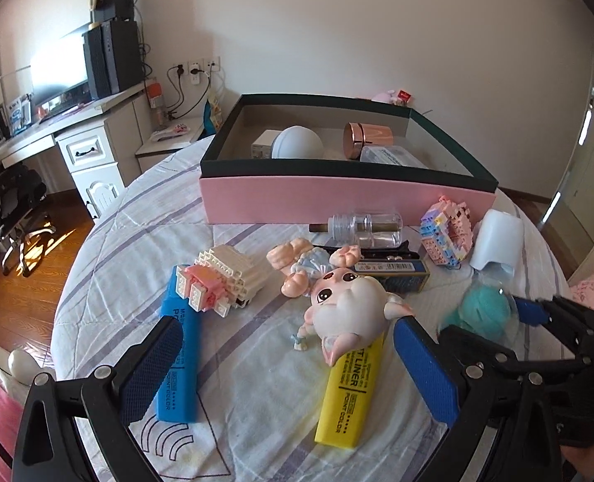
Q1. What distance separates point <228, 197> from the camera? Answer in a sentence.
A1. Point <228, 197> is at a depth of 19.4 cm.

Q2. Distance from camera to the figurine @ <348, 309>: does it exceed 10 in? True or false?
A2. false

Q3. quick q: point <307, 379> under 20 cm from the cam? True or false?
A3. true

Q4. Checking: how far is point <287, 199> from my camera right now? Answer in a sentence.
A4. The camera is separated from point <287, 199> by 19.8 cm.

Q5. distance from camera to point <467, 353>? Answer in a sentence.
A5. From the lens, point <467, 353> is about 10.7 cm away.

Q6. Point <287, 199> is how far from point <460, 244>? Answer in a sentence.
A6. The distance separating point <460, 244> and point <287, 199> is roughly 15.1 cm.

